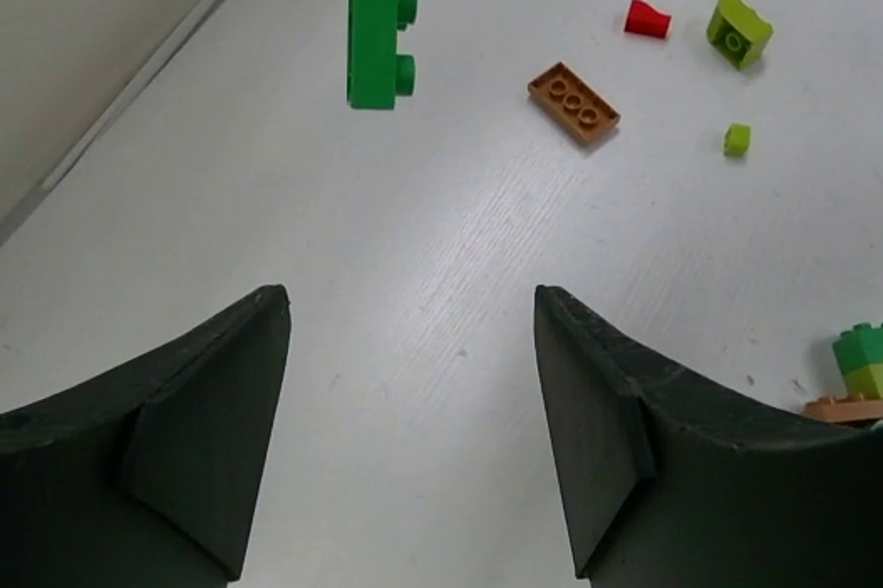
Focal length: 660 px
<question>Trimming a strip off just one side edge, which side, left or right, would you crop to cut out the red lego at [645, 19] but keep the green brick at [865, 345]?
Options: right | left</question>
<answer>left</answer>
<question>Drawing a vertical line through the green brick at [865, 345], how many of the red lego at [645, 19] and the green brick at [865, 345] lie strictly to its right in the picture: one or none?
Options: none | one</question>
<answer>none</answer>
